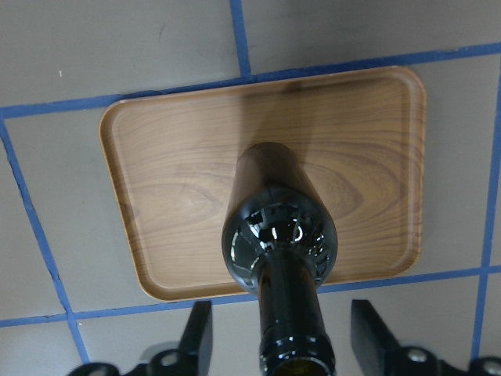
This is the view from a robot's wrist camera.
Euclidean distance to the tray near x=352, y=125 from fingertips (centimeters) = 24.4
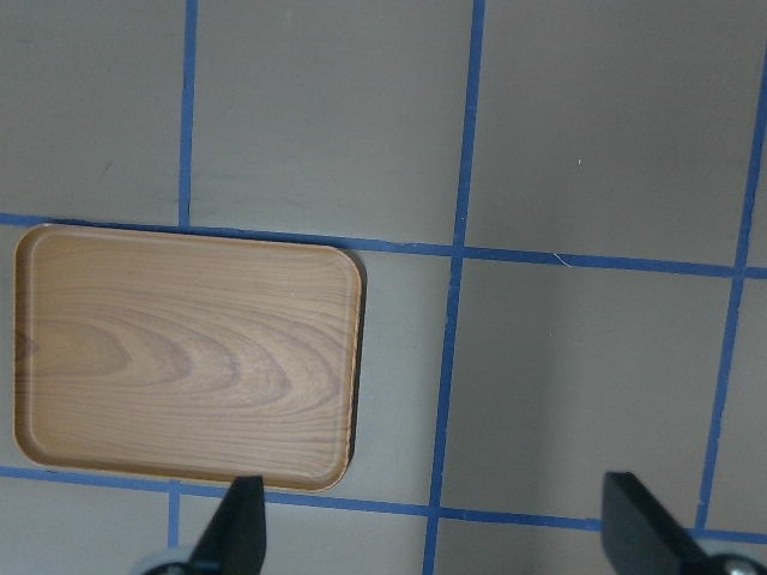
Euclidean distance to the tray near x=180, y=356 from fingertips (centimeters) = 39.8
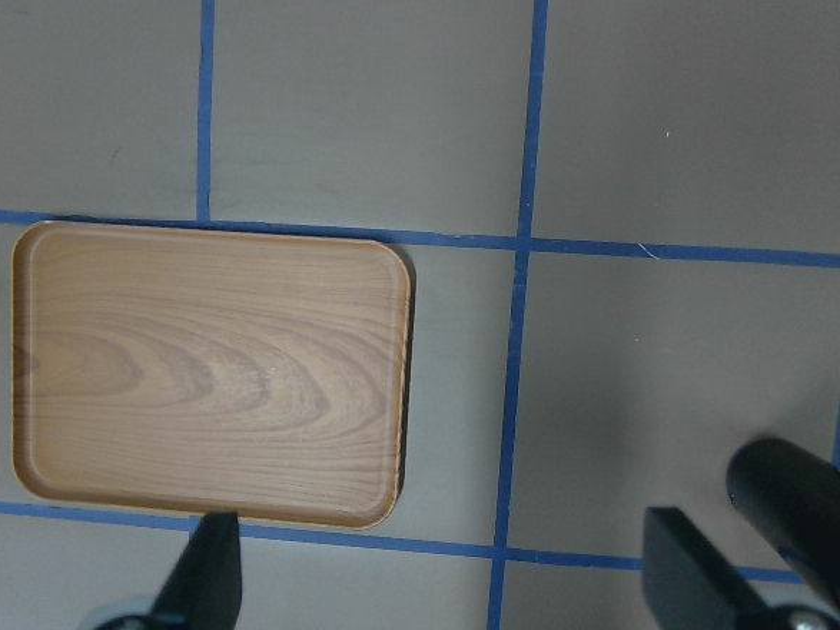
Euclidean distance to the tray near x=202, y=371 from fingertips (centimeters) = 39.1
